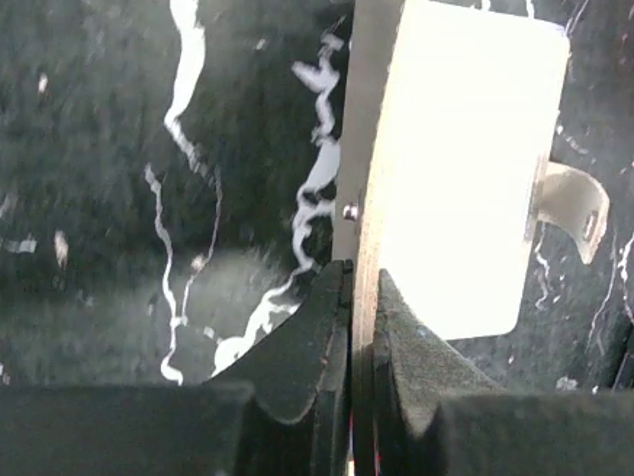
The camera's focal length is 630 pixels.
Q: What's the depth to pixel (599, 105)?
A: About 21.1 centimetres.
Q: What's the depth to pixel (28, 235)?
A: About 17.2 centimetres.
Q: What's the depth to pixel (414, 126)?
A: About 17.4 centimetres.
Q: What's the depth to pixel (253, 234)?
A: About 19.1 centimetres.
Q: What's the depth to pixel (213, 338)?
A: About 19.9 centimetres.
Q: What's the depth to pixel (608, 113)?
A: About 21.4 centimetres.
